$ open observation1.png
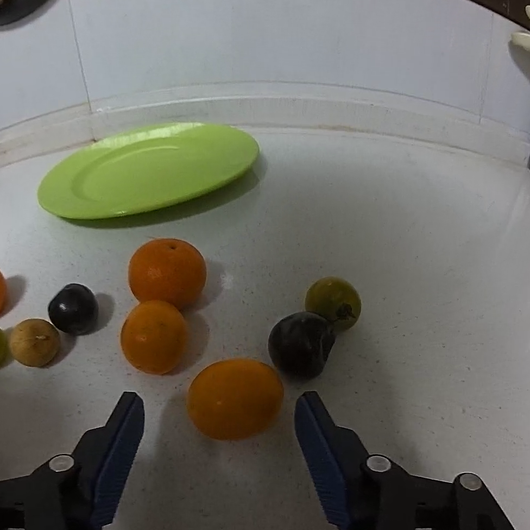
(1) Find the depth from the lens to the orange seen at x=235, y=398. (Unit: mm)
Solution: 116 millimetres from the camera.
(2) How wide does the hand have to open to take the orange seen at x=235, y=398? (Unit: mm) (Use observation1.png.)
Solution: I'd estimate 37 millimetres.
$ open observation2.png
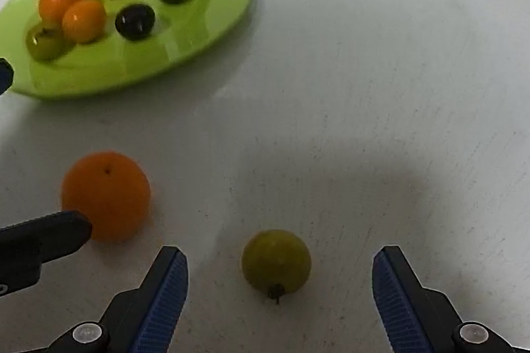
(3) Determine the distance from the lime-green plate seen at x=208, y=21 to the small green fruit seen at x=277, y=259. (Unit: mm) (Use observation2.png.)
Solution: About 175 millimetres apart.
